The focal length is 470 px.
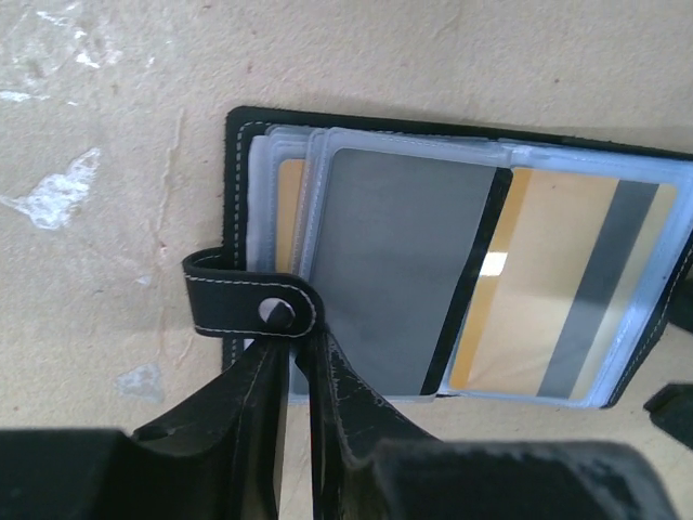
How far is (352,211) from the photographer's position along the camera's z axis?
13.7cm

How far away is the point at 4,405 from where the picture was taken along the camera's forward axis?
0.154 meters

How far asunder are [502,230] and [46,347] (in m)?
0.152

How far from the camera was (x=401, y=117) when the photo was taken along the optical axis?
13.8 centimetres

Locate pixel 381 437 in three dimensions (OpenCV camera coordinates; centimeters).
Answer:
(0.5, 2.7, 7.1)

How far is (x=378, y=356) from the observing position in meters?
0.161

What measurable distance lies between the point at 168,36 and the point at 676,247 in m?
0.170

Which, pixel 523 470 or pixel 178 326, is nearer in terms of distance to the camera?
pixel 523 470

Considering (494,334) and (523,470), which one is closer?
(523,470)

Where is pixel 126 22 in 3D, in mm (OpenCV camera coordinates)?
(-55, -59, 113)

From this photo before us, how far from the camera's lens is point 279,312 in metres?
0.134

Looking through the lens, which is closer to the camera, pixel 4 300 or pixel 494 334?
pixel 4 300

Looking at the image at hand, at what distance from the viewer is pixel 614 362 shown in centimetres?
17.9

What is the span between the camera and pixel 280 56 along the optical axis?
12.4 cm

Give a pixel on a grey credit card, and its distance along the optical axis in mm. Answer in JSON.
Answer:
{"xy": [400, 260], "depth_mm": 147}

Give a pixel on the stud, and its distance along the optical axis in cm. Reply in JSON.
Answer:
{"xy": [270, 310], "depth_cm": 13.3}

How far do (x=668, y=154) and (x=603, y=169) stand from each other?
0.033 m

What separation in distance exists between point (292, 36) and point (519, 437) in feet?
0.625

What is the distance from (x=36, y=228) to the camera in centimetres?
13.0
